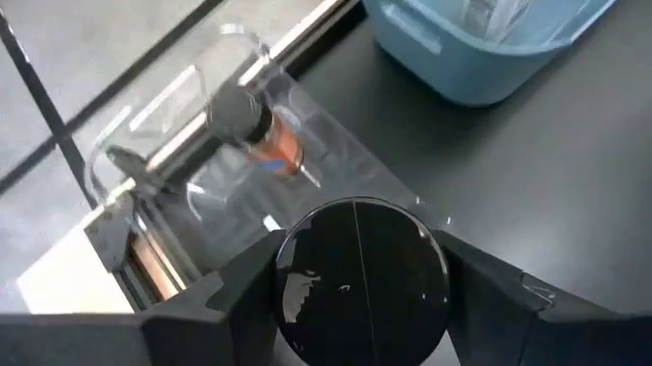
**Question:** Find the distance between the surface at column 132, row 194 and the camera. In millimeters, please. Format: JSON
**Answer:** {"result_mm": 339}

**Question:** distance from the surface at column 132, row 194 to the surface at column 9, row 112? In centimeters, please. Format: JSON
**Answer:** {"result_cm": 197.5}

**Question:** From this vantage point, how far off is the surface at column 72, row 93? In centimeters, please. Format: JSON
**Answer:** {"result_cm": 161.5}

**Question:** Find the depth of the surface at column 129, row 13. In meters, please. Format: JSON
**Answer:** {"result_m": 1.634}

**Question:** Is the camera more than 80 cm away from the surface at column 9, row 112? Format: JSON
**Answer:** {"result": true}

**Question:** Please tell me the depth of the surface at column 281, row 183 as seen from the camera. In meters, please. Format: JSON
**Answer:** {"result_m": 0.328}

